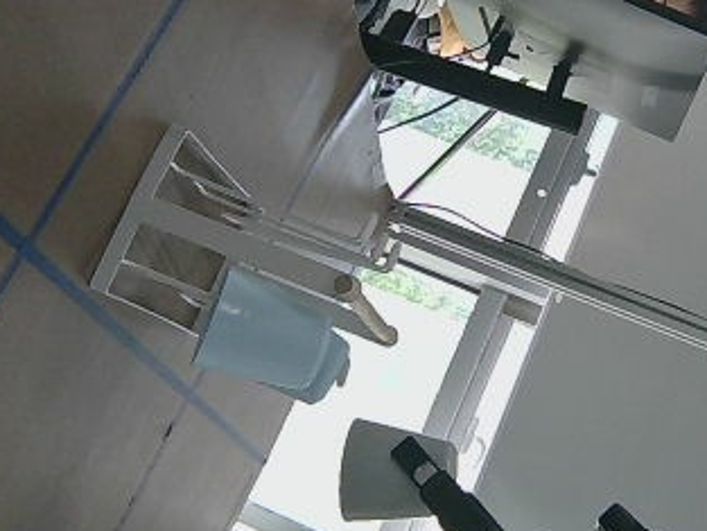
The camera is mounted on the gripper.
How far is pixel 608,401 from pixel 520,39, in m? Looks like 1.561 meters.
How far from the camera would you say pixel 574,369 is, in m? 2.658 meters.
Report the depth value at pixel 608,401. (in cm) It's roughly 262.1 centimeters from the lens.
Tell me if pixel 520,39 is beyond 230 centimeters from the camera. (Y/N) N
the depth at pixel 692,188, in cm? Approximately 280.2 centimeters.
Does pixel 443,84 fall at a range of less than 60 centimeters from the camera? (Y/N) N
